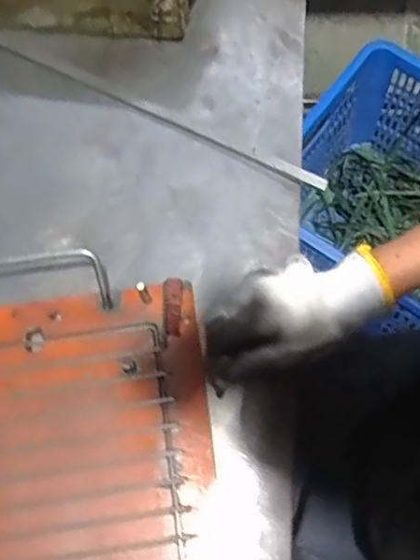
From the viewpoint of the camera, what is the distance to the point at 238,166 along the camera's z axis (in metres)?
0.51

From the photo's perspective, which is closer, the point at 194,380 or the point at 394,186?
the point at 194,380

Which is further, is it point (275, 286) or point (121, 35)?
point (121, 35)

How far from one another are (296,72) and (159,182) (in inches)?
6.41

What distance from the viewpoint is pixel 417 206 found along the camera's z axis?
1.16 meters

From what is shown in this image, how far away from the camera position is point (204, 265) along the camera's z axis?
1.580 feet

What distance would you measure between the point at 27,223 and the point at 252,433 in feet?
0.84

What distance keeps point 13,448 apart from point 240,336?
0.19 m

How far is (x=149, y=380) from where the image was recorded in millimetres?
442

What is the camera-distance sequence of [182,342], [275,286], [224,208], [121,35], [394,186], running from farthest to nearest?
[394,186]
[121,35]
[224,208]
[182,342]
[275,286]

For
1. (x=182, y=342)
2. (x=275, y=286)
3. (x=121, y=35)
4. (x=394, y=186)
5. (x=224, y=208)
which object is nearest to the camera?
(x=275, y=286)

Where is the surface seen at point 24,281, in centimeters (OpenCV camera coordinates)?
(-14.8, 0.3, 47.6)

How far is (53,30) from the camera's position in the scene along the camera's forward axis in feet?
1.83

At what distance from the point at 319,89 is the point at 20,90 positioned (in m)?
1.08

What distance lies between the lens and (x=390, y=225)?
114.9 cm

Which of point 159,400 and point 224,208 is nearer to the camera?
point 159,400

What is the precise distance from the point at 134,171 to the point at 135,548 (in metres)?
0.31

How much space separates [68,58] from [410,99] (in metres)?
0.77

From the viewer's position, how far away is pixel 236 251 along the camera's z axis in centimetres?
48.6

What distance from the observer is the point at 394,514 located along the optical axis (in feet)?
1.38

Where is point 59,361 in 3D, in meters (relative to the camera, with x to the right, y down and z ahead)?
(-0.116, 0.064, 0.450)

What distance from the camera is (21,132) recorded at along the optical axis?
0.53m

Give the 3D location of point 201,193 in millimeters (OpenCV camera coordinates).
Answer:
(-6, -73, 505)
